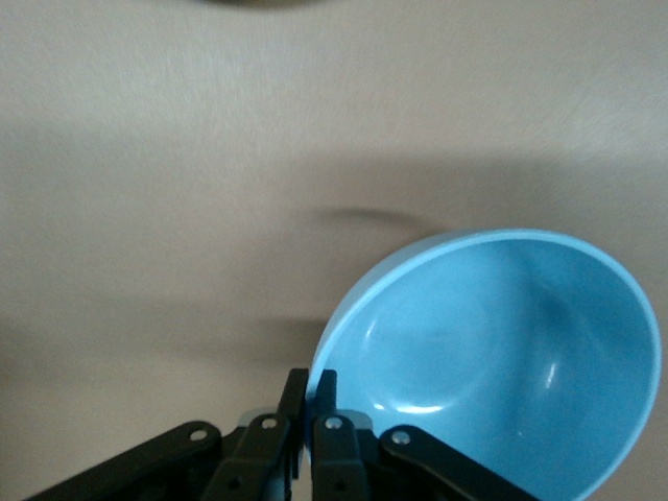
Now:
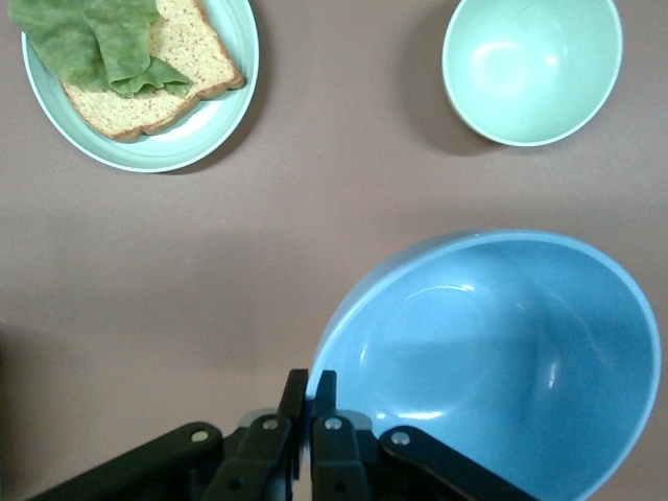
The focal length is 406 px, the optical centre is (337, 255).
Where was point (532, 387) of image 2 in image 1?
moved
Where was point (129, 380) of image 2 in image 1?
[144, 402]
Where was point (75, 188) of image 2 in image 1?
[39, 21]
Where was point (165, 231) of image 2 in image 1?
[226, 131]
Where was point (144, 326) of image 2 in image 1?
[174, 312]
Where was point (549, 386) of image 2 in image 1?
moved
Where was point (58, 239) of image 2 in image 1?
[8, 132]
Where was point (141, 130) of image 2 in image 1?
out of view
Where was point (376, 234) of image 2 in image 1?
[652, 170]
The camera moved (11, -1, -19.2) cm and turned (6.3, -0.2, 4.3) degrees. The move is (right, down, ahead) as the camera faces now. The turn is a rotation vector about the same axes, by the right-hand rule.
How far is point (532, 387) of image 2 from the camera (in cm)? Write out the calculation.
Match in image 1: it moved, so can't triangulate
Depth ≈ 18.8 cm
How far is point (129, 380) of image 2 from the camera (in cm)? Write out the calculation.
Match in image 1: (144, 402)
Lens distortion: small
Without the rotation = (144, 402) rotated by (-6.3, 0.2, -4.3) degrees = (150, 470)
Shift in y = 470 − 380 = 90 px
Pixels from centre = 470 − 255 = 215 px
Depth = (focal length × move down − pixels from centre × move ahead) ÷ shift = (406 × (-1) − 215 × (-19.2)) ÷ 90 = (-406 − (-4128)) ÷ 90 = 3722 ÷ 90 = 41.4 cm
